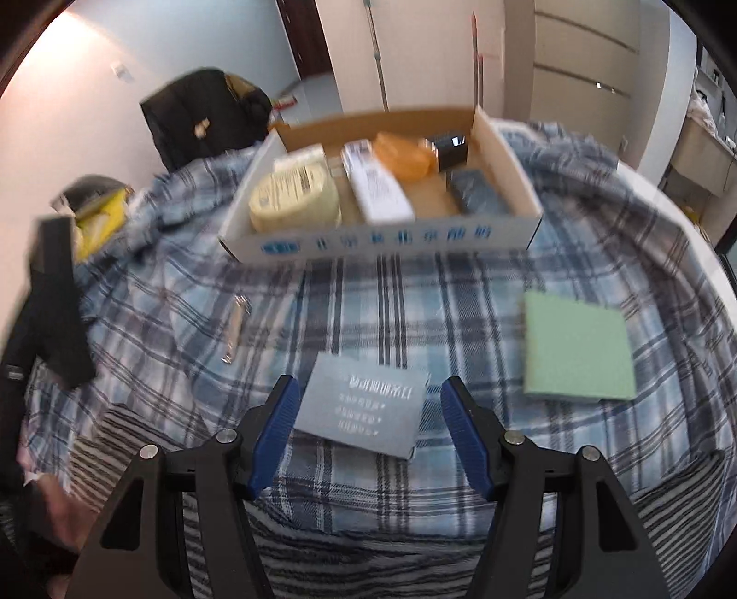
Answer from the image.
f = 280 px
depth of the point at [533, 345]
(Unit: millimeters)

Around 148 millimeters.

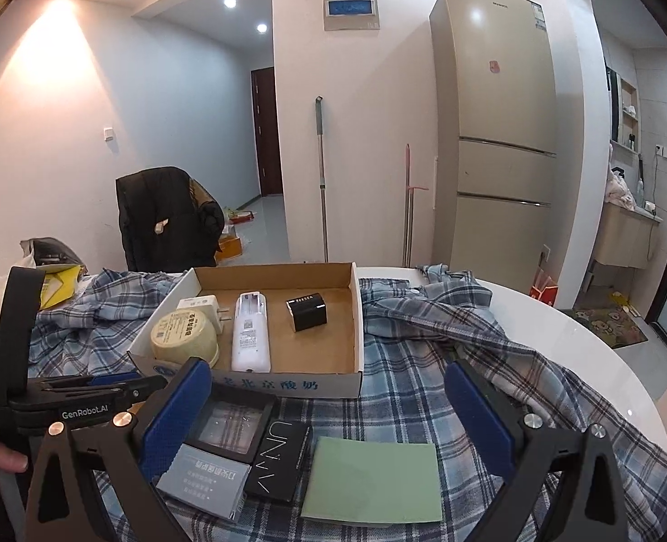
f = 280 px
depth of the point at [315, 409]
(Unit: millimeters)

Around 221 millimeters.

